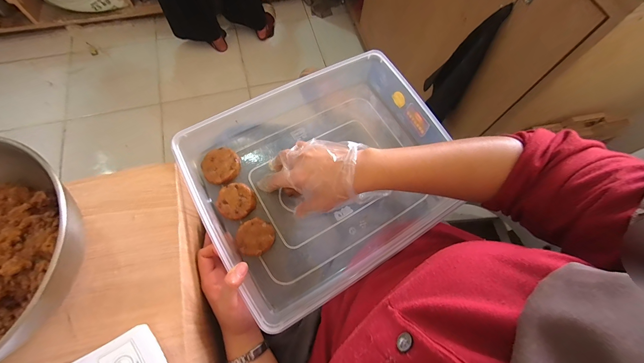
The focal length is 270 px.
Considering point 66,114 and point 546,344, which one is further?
point 66,114

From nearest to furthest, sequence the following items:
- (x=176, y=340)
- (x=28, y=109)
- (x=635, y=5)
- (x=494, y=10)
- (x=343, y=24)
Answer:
(x=176, y=340)
(x=635, y=5)
(x=494, y=10)
(x=28, y=109)
(x=343, y=24)

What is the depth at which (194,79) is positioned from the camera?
4.191 feet

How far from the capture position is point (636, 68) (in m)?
0.60

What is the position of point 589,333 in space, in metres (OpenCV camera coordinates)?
(0.137, 0.078, 0.139)

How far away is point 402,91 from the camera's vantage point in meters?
0.45

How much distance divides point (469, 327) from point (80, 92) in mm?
1601

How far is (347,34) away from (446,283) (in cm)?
149.2

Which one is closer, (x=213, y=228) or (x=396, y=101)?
(x=213, y=228)

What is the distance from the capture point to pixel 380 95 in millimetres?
499

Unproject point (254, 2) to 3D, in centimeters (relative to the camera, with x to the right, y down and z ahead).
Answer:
(-31.6, -83.1, 125.7)

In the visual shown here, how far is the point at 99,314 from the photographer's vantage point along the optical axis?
11.10 inches

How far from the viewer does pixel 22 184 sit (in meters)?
0.30

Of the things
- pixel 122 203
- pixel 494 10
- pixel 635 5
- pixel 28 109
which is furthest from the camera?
pixel 28 109

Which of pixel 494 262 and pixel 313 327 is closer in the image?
pixel 494 262

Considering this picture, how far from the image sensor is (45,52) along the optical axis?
49.58 inches

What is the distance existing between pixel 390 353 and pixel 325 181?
184 mm

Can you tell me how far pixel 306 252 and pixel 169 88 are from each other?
3.967 ft

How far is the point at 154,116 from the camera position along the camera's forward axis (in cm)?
117.9

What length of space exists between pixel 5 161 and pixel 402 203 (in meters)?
0.49

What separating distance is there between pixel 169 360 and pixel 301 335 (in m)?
0.15

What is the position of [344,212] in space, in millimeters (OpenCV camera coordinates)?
(34, 48, 419)

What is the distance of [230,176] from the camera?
401 millimetres
